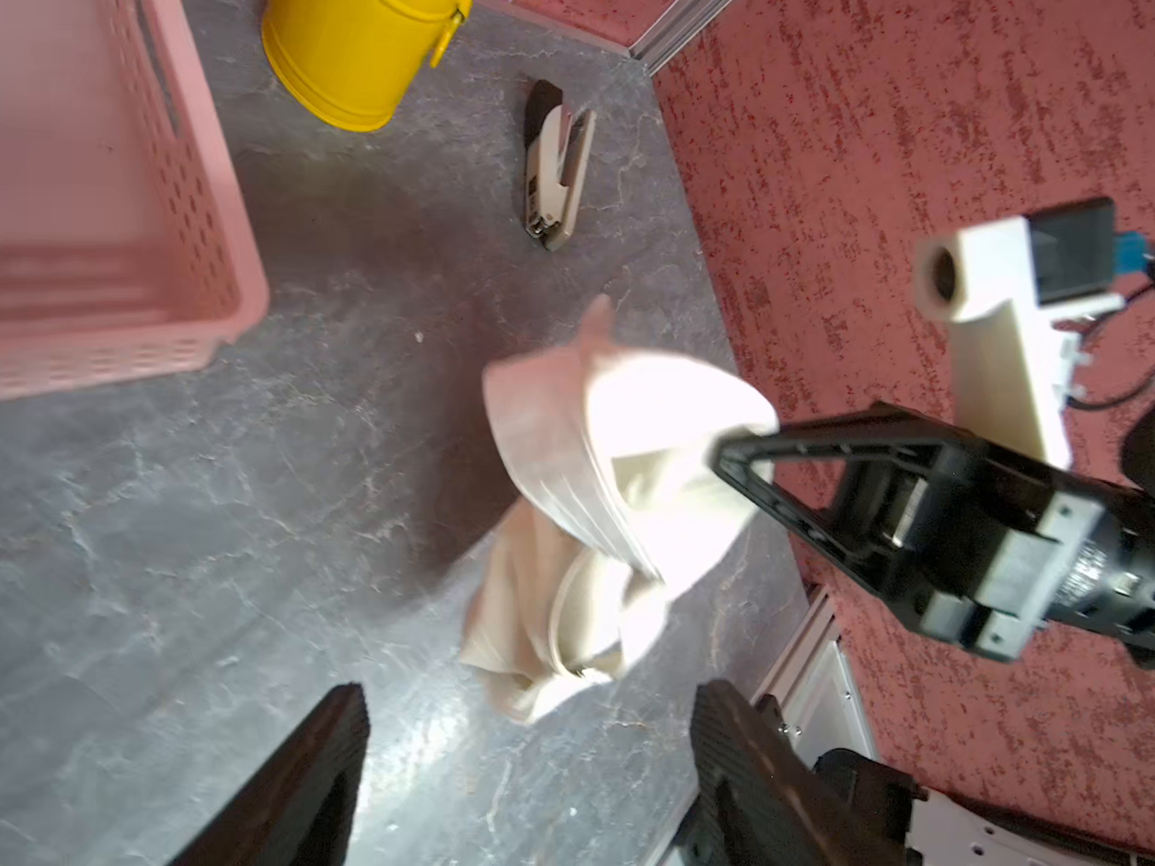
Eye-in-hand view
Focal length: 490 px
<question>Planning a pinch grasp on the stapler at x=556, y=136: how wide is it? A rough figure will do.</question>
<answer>About 0.06 m.</answer>
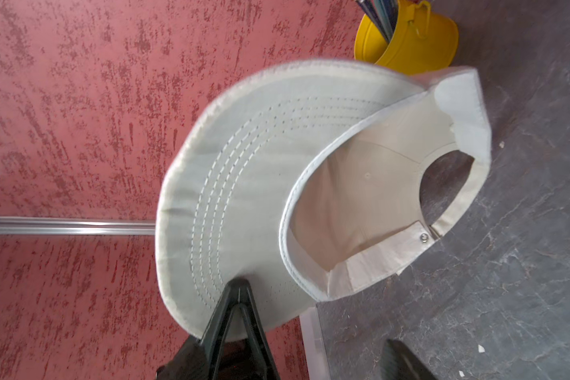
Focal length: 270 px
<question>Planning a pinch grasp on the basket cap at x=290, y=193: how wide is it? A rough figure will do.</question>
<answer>About 0.23 m.</answer>
